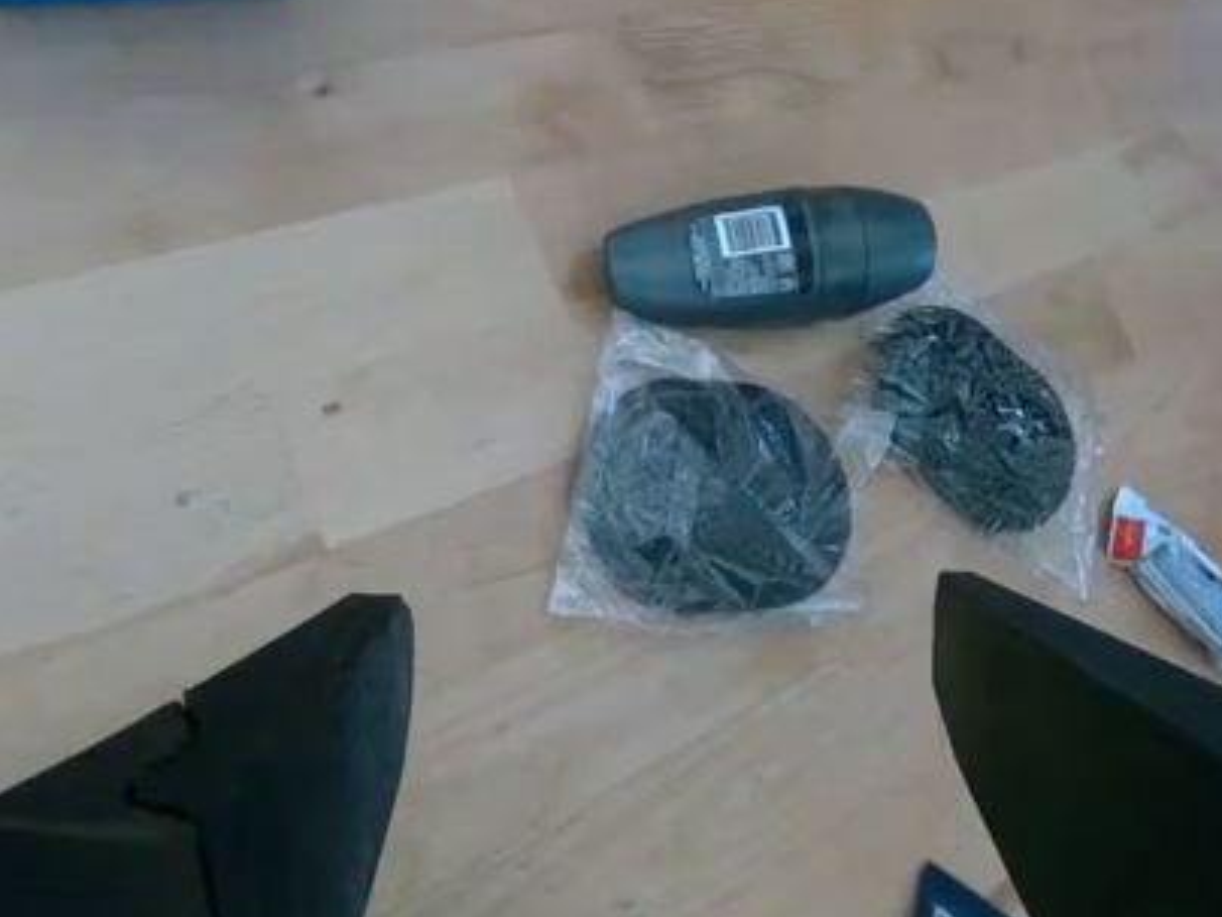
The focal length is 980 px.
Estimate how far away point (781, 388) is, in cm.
34.3
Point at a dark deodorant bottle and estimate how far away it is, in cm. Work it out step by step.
Position in the image: (793, 255)
Opposite edges: (610, 282), (934, 236)
Apparent size = √((934 - 610)² + (282 - 236)²) = 327 px
Physical size ≈ 11.2 cm
Distance = focal length · physical size / apparent size = 980 · 11.2 / 327 = 33.6 cm
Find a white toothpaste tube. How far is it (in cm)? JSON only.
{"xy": [1184, 579], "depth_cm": 37.8}
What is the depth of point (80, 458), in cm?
25.1
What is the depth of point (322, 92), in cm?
30.1
